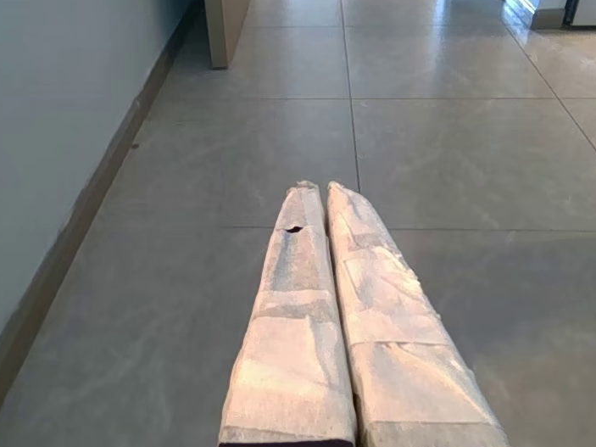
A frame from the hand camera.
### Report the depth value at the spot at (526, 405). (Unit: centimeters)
85.3 cm

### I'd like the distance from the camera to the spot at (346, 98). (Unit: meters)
1.668 m

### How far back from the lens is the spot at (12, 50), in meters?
0.888 m

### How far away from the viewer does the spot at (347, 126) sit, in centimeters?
152.9 cm

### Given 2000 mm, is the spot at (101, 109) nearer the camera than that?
yep

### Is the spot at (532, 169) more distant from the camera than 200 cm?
nope

